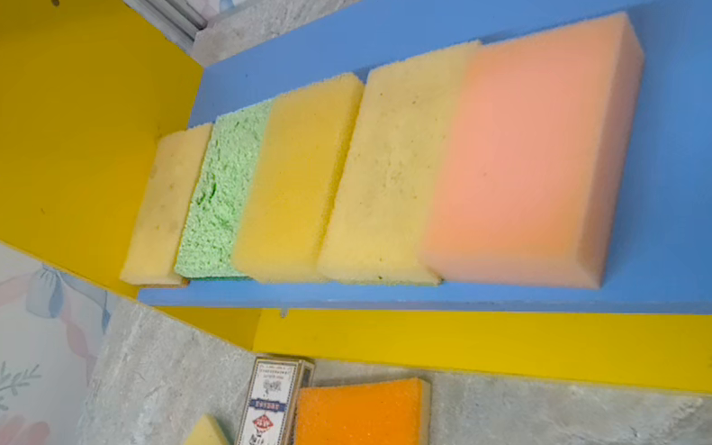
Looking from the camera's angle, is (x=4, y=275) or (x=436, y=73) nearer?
(x=436, y=73)

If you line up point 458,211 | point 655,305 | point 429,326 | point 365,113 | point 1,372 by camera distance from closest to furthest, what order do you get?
point 655,305
point 458,211
point 365,113
point 429,326
point 1,372

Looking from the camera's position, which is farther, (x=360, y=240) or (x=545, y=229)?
(x=360, y=240)

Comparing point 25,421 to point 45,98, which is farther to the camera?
point 25,421

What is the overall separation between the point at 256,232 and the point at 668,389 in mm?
249

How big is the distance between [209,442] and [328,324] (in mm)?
155

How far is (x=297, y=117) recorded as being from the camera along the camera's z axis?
37.9cm

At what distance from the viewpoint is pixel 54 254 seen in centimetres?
41.9

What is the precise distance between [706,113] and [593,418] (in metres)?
0.185

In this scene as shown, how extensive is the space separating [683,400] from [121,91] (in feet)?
1.415

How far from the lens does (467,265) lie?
0.268 m

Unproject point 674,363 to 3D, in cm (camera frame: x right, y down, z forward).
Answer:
(17.6, 7.6, 34.5)

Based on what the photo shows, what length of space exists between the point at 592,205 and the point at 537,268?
30 mm

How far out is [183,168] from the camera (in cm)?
45.4

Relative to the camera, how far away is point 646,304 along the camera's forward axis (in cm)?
24.1

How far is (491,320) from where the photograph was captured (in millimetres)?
422

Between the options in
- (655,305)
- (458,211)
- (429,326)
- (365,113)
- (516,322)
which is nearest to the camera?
(655,305)

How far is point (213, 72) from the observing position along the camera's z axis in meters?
0.527

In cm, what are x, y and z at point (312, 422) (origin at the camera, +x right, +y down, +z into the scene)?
(-3.6, 15.1, 46.6)

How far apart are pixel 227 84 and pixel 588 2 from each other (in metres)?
0.286

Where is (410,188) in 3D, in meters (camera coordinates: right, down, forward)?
(0.025, -0.013, 0.307)

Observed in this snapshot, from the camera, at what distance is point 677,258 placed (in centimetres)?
24.0

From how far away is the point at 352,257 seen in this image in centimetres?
31.3
